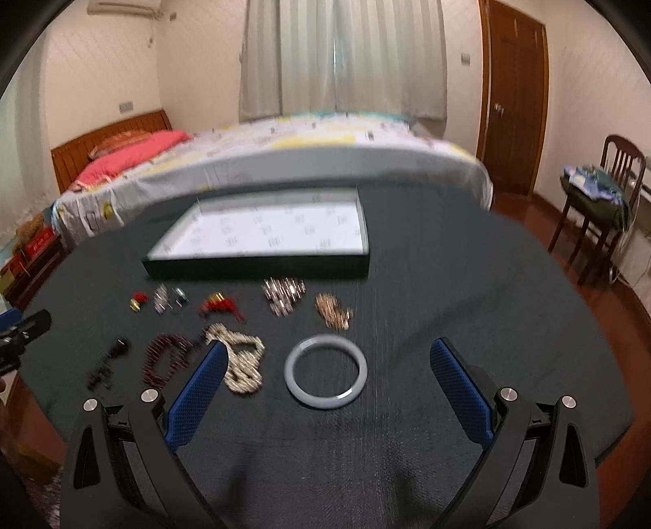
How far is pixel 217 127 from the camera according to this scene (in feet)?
5.824

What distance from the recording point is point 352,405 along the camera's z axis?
177 millimetres

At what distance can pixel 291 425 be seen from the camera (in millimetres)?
164

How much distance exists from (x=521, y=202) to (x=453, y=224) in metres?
2.257

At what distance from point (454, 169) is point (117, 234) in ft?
2.947

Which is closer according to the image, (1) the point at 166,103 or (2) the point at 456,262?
(2) the point at 456,262

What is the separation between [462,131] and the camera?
64.85 inches

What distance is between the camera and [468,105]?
1.488m

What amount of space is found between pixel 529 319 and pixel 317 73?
1983 millimetres

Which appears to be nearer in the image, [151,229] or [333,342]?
[333,342]

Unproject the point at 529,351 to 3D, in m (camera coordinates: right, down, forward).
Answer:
(0.211, 0.083, 0.189)

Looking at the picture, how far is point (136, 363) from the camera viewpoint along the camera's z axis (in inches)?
7.83

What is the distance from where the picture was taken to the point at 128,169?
93.6cm

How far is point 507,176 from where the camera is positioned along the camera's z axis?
1.799 meters

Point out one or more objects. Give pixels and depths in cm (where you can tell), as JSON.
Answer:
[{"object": "bench", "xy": [448, 285], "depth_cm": 27.7}, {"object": "pale bangle", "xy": [326, 377]}, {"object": "desk", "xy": [468, 285], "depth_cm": 27.4}, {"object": "empty tray", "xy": [261, 267], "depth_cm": 29.0}]

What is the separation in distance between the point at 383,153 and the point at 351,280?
1.462 feet

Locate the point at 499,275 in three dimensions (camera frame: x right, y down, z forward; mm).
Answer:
(233, 4, 284)

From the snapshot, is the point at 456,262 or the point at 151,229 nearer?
the point at 456,262
